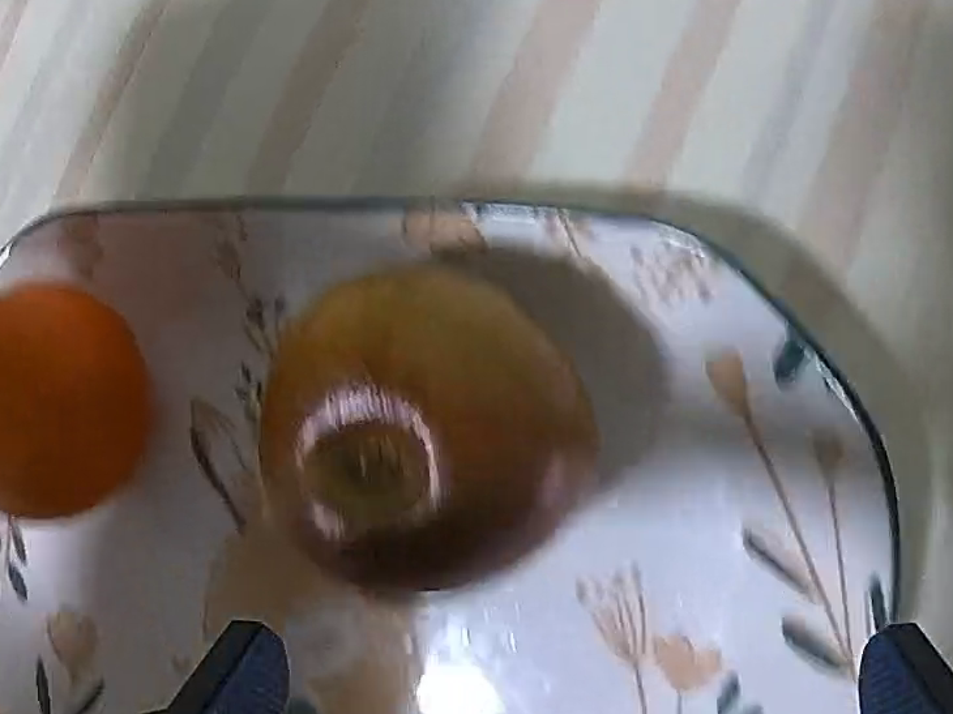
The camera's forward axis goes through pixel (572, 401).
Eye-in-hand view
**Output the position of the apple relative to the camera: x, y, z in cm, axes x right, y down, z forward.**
(-2.2, 0.2, 12.5)

